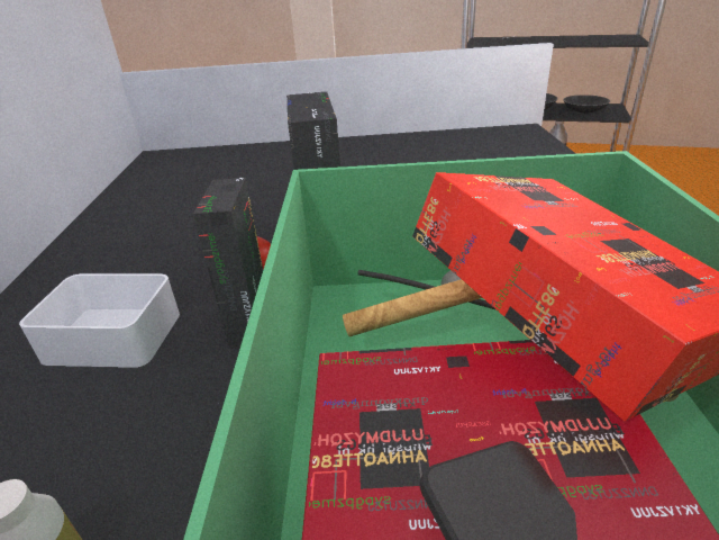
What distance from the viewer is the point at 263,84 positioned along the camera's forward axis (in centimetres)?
116.7

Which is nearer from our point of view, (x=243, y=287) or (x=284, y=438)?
(x=284, y=438)

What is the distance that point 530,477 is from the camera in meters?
0.251

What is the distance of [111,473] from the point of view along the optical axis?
44.1 cm

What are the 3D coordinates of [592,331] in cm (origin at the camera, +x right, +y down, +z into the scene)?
(14.0, 3.7, 29.0)

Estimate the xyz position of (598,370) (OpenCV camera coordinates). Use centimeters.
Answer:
(14.3, 6.0, 28.9)

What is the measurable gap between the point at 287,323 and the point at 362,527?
0.234 meters

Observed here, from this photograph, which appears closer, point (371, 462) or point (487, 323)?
point (371, 462)

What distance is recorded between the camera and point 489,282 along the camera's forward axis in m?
0.352

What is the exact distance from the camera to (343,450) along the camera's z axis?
0.285m

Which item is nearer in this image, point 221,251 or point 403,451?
point 403,451

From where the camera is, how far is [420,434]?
0.290 m

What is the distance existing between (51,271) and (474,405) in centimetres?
71.4

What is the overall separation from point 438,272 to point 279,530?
1.272 feet

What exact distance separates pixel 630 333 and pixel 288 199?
13.81 inches

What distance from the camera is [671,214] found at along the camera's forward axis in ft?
1.599

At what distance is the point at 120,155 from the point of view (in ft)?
3.662
